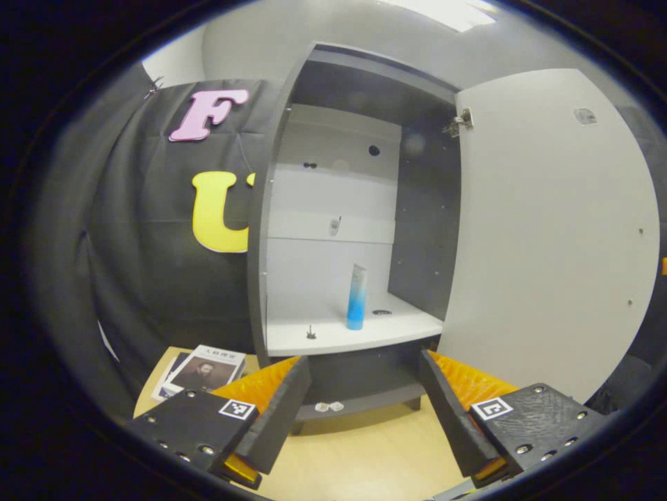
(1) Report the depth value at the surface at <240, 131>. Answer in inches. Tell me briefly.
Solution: Around 8.0 inches.
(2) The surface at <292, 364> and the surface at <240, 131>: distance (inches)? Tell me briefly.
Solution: Roughly 10.1 inches.
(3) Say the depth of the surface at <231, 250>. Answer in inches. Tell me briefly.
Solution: I'd say 8.1 inches.
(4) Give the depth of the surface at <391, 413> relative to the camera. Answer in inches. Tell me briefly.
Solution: Close to 7.2 inches.
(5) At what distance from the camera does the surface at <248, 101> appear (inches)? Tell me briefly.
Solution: Maybe 7.9 inches.
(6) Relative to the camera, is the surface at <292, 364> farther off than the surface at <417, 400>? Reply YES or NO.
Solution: NO
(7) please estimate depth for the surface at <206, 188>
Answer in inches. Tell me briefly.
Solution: It's 7.6 inches away.
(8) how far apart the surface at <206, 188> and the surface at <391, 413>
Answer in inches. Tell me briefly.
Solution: Somewhere around 13.4 inches.
